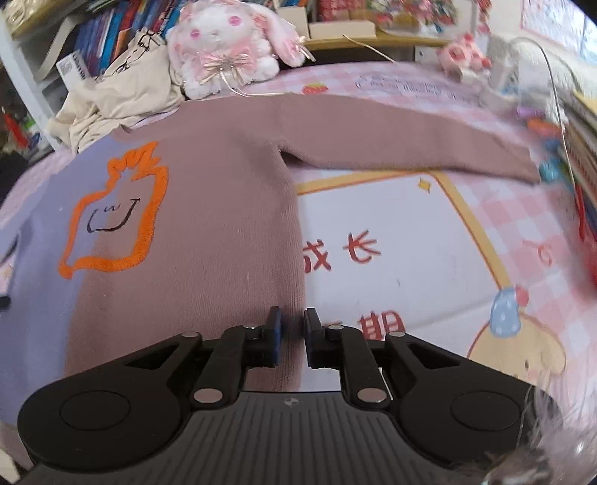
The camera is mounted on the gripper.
The spot at pixel (230, 168) vs the spot at pixel (483, 56), which is nearer the lens? The spot at pixel (230, 168)
Is the spot at pixel (504, 182) more in the foreground than the spot at pixel (76, 184)? Write 1 for yes and 0 for no. 1
Compare the spot at pixel (174, 291) with the spot at pixel (379, 178): which one is closer to the camera? The spot at pixel (174, 291)
What's the depth to the spot at pixel (510, 165)? 22 cm
Report the point-to-point distance between the spot at pixel (230, 168) and the spot at pixel (483, 56). 49 cm
